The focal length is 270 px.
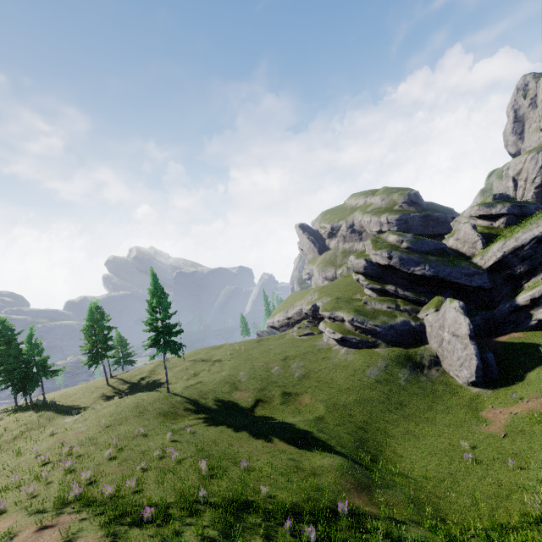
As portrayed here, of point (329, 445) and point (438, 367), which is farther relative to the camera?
point (438, 367)

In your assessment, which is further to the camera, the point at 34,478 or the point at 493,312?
the point at 493,312

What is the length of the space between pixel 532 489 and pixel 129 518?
73.9 feet

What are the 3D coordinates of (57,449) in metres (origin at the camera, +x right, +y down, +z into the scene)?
(-17.84, 14.87, 22.61)

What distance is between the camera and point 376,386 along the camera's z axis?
30.5m

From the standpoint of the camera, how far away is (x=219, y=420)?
88.0 ft

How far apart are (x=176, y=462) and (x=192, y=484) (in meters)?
3.22

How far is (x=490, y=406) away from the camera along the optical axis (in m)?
24.9

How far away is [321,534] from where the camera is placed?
1289cm

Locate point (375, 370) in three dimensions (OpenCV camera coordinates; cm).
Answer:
(1258, 1197, 3259)

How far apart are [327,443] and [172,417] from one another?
51.5 ft

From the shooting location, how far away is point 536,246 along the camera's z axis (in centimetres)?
3044

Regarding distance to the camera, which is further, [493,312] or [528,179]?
[528,179]

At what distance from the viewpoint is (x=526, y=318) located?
103 ft

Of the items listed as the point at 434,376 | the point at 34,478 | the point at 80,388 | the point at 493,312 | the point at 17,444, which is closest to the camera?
the point at 34,478

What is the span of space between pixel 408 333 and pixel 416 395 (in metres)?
10.0

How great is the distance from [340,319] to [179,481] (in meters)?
29.9

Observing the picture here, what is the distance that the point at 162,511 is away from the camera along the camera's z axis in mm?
12938

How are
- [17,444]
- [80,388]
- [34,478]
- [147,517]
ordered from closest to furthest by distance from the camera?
1. [147,517]
2. [34,478]
3. [17,444]
4. [80,388]

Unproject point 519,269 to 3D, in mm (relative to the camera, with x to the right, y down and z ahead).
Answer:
(29336, -150, 31984)

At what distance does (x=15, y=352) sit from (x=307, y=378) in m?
39.7

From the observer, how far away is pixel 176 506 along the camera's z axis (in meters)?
14.2

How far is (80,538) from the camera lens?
1193 centimetres
